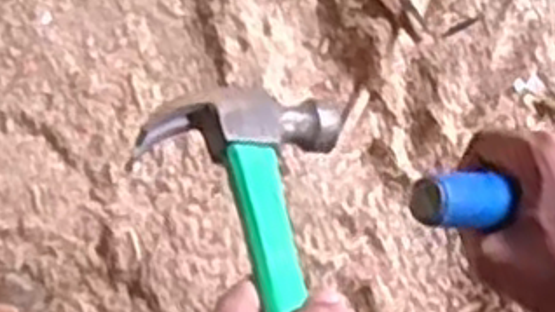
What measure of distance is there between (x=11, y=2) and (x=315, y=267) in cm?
26.1

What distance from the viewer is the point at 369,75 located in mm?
710

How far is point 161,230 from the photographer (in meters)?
0.704

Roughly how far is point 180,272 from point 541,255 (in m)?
0.272

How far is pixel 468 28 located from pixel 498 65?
29 mm

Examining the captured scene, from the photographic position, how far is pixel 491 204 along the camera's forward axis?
49.8 cm

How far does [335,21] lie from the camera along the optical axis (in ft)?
2.363

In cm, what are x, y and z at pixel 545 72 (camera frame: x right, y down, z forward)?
(16.4, -5.1, 68.9)

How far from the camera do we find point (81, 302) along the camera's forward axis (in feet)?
2.310

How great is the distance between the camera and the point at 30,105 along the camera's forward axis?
0.734 metres

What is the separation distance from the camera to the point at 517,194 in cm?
50.4

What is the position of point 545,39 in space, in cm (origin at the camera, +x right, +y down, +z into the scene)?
(16.5, -7.2, 69.2)

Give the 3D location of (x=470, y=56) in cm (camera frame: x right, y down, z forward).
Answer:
(11.9, -6.1, 69.6)

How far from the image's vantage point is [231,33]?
723mm

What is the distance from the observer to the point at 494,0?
700 millimetres

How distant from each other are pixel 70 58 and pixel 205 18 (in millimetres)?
88
